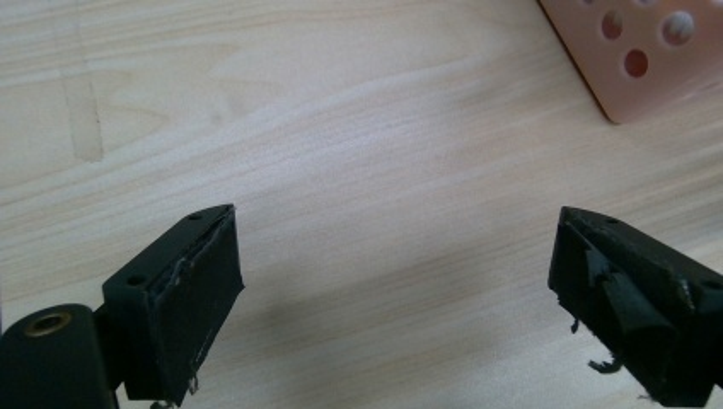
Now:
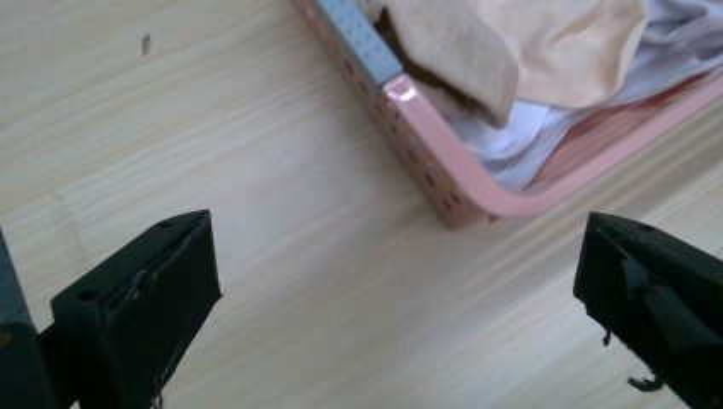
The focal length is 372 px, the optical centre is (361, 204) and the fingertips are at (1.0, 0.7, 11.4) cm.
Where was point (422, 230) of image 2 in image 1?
[565, 116]
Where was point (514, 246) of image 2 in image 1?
[698, 165]
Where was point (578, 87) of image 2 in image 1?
out of view
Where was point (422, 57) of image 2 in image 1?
out of view
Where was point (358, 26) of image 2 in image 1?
out of view
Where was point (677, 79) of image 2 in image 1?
out of view
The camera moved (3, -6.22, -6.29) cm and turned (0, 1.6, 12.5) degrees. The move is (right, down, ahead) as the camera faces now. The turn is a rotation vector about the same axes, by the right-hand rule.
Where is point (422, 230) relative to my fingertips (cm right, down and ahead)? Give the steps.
In image 1: (565, 116)
Lens distortion: small
With the camera's turn undone = (565, 116) rotated by (0, -1.6, -12.5) degrees = (528, 77)
Shift in y = 77 - 230 = -153 px
Pixels from centre = 77 - 204 = -127 px
Depth = (focal length × move down - pixels from centre × move ahead) / shift = (372 × (-6.22) - (-127) × (-6.29)) / (-153) = (-2313.84 - 798.83) / (-153) = -3112.67 / (-153) = 20.3 cm
Right of the camera = (x - centre x) × depth / focal length = (422 - 361) × 20.3 / 372 = 3.3 cm
Down from the camera = (y - centre y) × depth / focal length = (230 - 204) × 20.3 / 372 = 1.4 cm
Offset = (right, down, depth) - fingertips = (3.3, 1.4, 20.3) - (1.0, 0.7, 11.4) = (2.3, 0.7, 8.9) cm
If I closed now, would that point be between the fingertips? no
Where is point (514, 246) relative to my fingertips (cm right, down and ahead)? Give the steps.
In image 1: (698, 165)
Lens distortion: small
With the camera's turn undone = (698, 165) rotated by (0, -1.6, -12.5) degrees = (664, 97)
Shift in x = 664 - 514 = 150 px
Pixels from centre = 664 - 361 = 303 px
Depth = (focal length × move right - pixels from centre × move ahead) / shift = (372 × 3 - 303 × (-6.29)) / 150 = (1116 - (-1905.87)) / 150 = 3021.87 / 150 = 20.1 cm
Right of the camera = (x - centre x) × depth / focal length = (514 - 361) × 20.1 / 372 = 8.3 cm
Down from the camera = (y - centre y) × depth / focal length = (246 - 204) × 20.1 / 372 = 2.3 cm
Offset = (right, down, depth) - fingertips = (8.3, 2.3, 20.1) - (1.0, 0.7, 11.4) = (7.3, 1.6, 8.7) cm
If I closed now, would that point be between the fingertips? no
